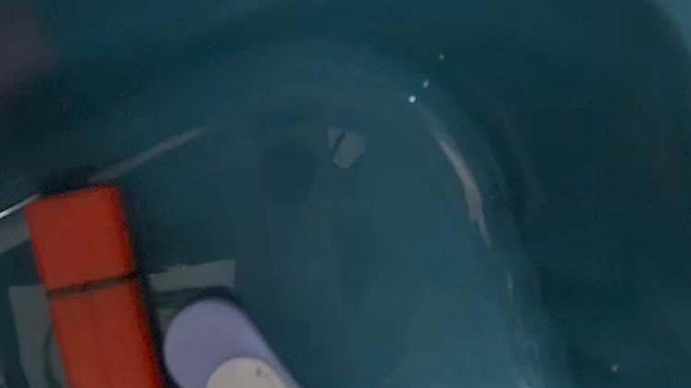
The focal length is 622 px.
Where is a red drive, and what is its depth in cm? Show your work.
Position in the image: (100, 341)
Endpoints: (58, 348), (149, 327)
Span in the image = sqrt((149 - 58)^2 + (348 - 327)^2) = 93 px
Real span: about 1.7 cm
Distance from the camera = focal length * real span / span in the image = 622 * 1.7 / 93 = 11.4 cm
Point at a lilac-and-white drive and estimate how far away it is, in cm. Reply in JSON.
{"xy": [234, 368], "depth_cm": 11.9}
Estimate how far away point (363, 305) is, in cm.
12.5
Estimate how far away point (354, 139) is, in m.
0.119
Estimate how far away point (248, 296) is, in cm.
12.4
